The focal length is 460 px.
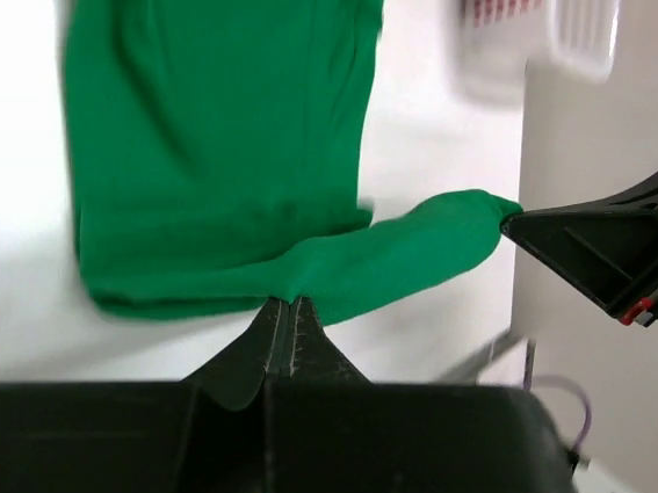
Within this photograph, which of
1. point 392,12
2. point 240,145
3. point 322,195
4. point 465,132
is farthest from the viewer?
point 465,132

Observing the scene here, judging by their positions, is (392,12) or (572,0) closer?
(392,12)

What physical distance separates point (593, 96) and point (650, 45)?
0.080m

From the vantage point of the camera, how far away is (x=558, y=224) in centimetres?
29.5

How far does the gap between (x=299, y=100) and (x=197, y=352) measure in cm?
19.2

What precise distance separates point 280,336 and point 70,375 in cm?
18.4

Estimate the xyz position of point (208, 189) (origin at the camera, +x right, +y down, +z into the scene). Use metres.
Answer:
(-0.076, -0.036, 0.283)

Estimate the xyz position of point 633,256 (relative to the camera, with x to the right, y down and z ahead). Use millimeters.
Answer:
(187, 6, 287)

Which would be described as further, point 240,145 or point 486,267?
point 486,267

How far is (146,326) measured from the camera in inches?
10.30

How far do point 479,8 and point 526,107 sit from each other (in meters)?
0.260

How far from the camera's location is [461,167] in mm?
543

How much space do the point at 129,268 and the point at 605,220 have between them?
28.7cm

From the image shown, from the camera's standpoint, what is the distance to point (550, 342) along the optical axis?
0.746 metres

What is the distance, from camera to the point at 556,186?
27.35 inches

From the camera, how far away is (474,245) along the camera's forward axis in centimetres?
28.0

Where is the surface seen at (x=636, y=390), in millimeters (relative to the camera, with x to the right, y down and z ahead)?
(451, 211, 679)

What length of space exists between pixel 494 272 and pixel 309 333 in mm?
600

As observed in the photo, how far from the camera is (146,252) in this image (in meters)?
0.256

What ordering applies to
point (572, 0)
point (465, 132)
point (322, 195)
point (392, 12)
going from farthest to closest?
point (572, 0)
point (465, 132)
point (392, 12)
point (322, 195)

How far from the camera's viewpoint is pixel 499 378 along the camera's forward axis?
70.8cm

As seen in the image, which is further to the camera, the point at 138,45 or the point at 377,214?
the point at 377,214

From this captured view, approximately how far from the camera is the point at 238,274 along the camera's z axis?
0.909 ft
